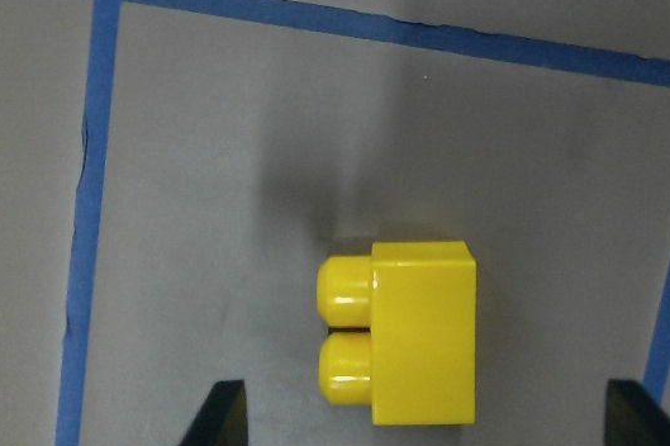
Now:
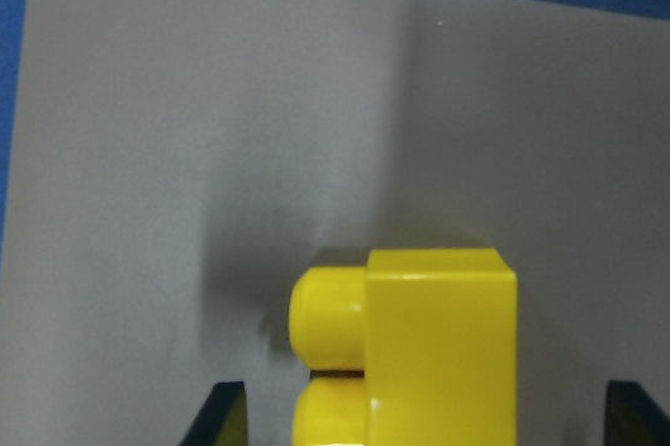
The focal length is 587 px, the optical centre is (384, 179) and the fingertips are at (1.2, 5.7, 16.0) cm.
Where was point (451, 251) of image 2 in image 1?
[432, 244]
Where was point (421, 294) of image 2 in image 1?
[409, 276]
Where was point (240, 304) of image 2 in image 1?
[277, 282]
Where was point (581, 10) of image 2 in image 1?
[529, 68]
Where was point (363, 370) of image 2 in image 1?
[368, 327]
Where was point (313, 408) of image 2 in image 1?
[332, 353]
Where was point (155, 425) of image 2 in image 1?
[212, 371]
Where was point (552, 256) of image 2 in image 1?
[506, 246]
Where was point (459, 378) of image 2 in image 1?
[436, 332]
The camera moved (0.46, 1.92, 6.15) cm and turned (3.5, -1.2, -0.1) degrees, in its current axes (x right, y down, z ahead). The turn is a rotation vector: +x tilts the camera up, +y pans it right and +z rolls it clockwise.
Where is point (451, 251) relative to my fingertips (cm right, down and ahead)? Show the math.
In image 1: (432, 244)
Lens distortion: small
Without the rotation = (432, 244) rotated by (-3.5, 1.2, 0.1) degrees = (445, 281)
Shift in y = 281 - 251 = 30 px
Pixels from centre = 281 - 179 = 102 px
Depth = (focal length * move down - pixels from centre * move ahead) / shift = (587 * 1.92 - 102 * 6.15) / 30 = (1127.04 - 627.3) / 30 = 499.74 / 30 = 16.7 cm
Right of the camera = (x - centre x) * depth / focal length = (451 - 384) * 16.7 / 587 = 1.9 cm
Down from the camera = (y - centre y) * depth / focal length = (251 - 179) * 16.7 / 587 = 2.0 cm
Offset = (right, down, depth) - fingertips = (1.9, 2.0, 16.7) - (1.2, 5.7, 16.0) = (0.7, -3.7, 0.7) cm
Between the fingers? no
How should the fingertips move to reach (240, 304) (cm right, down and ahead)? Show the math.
In image 1: (277, 282)
Lens distortion: small
Without the rotation = (277, 282) rotated by (-3.5, 1.2, 0.1) degrees = (288, 319)
Shift in x = 288 - 240 = 48 px
Pixels from centre = 288 - 384 = -96 px
Depth = (focal length * move right - pixels from centre * move ahead) / shift = (587 * 0.46 - (-96) * 6.15) / 48 = (270.02 - (-590.4)) / 48 = 860.42 / 48 = 17.9 cm
Right of the camera = (x - centre x) * depth / focal length = (240 - 384) * 17.9 / 587 = -4.4 cm
Down from the camera = (y - centre y) * depth / focal length = (304 - 179) * 17.9 / 587 = 3.8 cm
Offset = (right, down, depth) - fingertips = (-4.4, 3.8, 17.9) - (1.2, 5.7, 16.0) = (-5.6, -1.9, 1.9) cm
Between the fingers? no
